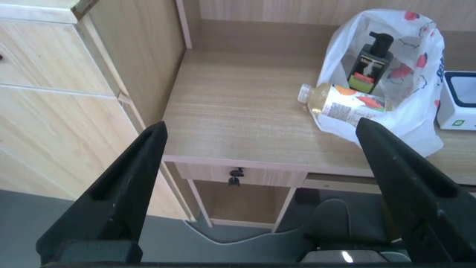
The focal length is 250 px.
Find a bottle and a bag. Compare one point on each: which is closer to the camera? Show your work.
Bottle: at (375, 56), depth ≈ 47.2 cm
Bag: at (420, 81), depth ≈ 41.2 cm
Depths: 41.2 < 47.2
Closer: bag
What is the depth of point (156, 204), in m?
0.873
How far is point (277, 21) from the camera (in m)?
0.696
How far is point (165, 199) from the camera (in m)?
0.813
